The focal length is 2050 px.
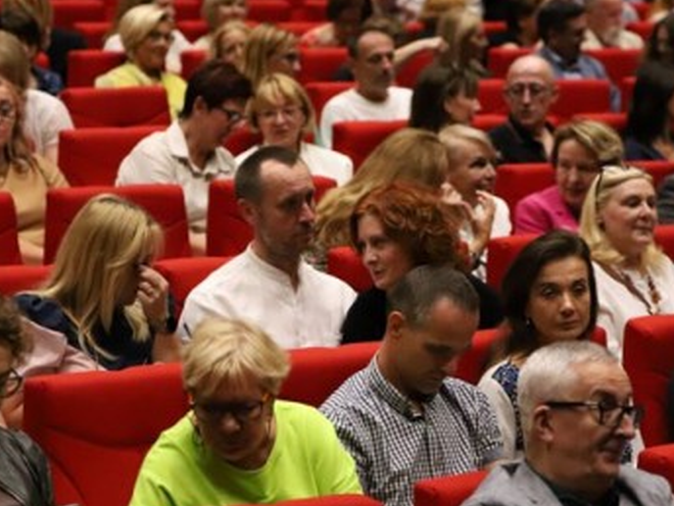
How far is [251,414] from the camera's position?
9.63 feet

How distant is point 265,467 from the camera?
119 inches

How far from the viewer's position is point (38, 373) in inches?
143

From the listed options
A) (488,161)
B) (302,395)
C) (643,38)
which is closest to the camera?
(302,395)

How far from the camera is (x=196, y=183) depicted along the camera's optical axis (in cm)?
533

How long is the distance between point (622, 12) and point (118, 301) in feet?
16.8

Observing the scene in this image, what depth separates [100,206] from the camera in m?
3.74

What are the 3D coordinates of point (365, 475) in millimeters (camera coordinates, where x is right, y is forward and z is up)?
(45, 3225, -349)

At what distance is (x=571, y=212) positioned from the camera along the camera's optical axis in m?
4.93

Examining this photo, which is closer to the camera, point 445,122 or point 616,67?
point 445,122

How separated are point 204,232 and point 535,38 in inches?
129

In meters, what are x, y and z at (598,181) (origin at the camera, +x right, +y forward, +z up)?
(0.57, 4.43, 0.15)

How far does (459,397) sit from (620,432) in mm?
498

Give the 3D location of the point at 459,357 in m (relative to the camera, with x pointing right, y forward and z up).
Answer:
(0.21, 3.47, -0.18)

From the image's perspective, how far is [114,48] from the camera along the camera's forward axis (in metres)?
7.33

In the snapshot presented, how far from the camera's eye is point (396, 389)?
3268mm

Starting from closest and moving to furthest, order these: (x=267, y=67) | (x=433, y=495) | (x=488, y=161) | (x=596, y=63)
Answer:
(x=433, y=495) < (x=488, y=161) < (x=267, y=67) < (x=596, y=63)

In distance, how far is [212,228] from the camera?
196 inches

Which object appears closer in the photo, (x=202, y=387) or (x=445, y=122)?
(x=202, y=387)

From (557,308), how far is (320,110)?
3065 mm

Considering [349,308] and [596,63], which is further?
[596,63]

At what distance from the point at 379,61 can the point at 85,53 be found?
3.94 feet

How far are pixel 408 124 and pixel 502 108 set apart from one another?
3.28 ft
